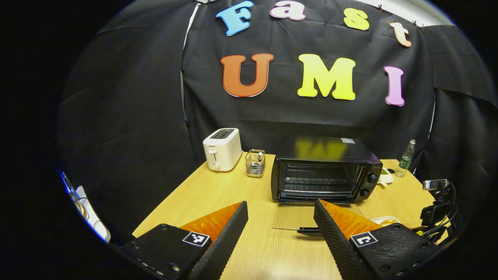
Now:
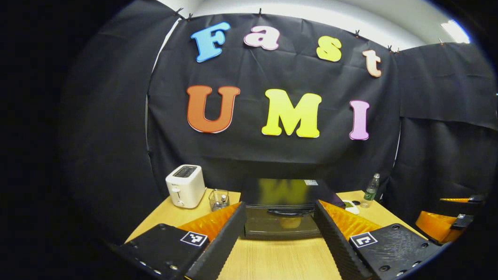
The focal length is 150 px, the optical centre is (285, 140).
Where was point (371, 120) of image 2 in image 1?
[406, 87]
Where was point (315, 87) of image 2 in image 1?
[348, 52]
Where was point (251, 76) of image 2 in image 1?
[283, 44]
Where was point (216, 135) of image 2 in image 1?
[252, 99]
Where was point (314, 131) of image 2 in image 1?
[350, 93]
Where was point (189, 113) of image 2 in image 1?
[225, 80]
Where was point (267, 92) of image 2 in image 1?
[300, 57]
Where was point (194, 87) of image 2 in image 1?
[227, 57]
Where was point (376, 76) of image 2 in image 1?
[407, 45]
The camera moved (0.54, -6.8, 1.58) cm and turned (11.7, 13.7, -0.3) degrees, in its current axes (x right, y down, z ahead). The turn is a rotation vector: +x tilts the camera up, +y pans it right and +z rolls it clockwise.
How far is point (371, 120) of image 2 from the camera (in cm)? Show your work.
Match in image 1: (406, 87)
Lens distortion: too large to triangulate
Estimated depth ≈ 91.8 cm
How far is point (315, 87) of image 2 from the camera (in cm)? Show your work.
Match in image 1: (348, 52)
Lens distortion: too large to triangulate
Estimated depth ≈ 85.7 cm
